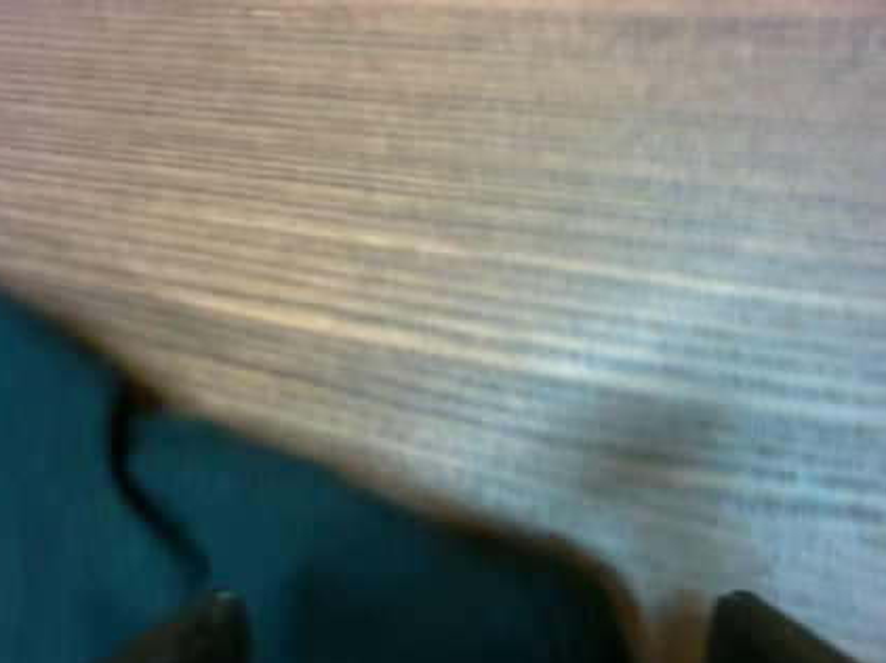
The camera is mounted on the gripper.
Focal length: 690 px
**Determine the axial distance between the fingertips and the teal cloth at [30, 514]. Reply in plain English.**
It's 5.5 cm.

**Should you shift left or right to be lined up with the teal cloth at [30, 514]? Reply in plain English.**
It's left for the teal cloth at [30, 514].

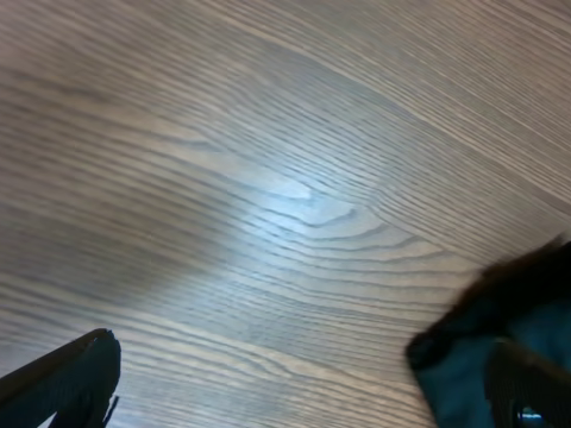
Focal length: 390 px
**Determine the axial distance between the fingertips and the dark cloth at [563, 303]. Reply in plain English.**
It's 19.6 cm.

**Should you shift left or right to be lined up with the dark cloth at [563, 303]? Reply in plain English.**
It's right for the dark cloth at [563, 303].

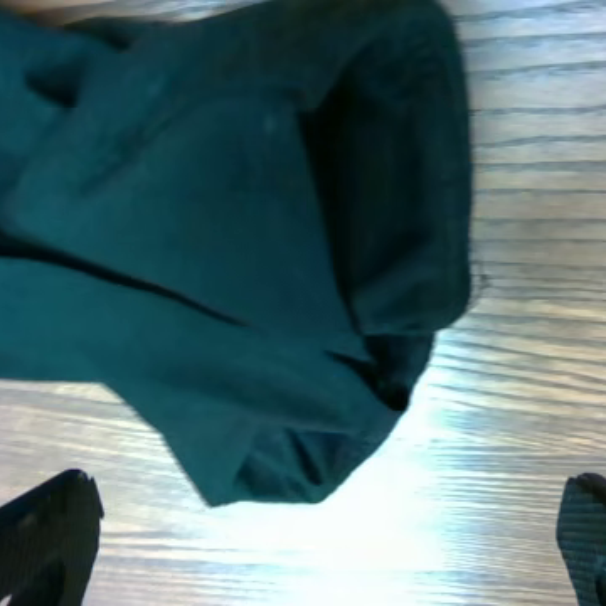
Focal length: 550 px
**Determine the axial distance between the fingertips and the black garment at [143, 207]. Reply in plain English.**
It's 11.6 cm.

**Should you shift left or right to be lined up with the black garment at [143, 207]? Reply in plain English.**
It's left for the black garment at [143, 207].

